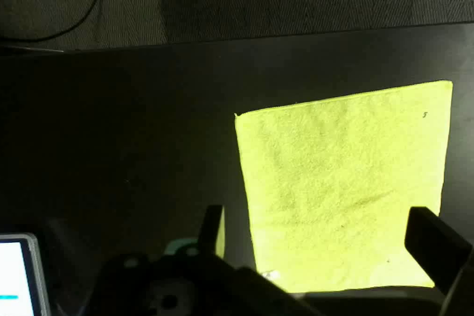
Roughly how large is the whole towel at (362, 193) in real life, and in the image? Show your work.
True size ≈ 31.9 cm
Edge pixels: (249, 210), (443, 182)
Size in the image = √((443 − 249)² + (210 − 182)²) = 196 px
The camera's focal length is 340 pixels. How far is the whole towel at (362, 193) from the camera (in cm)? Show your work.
Distance from the camera = focal length × true size / size in the image = 340 × 31.9 / 196 = 55.3 cm
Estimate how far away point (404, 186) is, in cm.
55.1
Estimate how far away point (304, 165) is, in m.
0.557
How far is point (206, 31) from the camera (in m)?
1.244
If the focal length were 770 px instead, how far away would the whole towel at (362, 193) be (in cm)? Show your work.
Distance from the camera = focal length × true size / size in the image = 770 × 31.9 / 196 = 125.3 cm
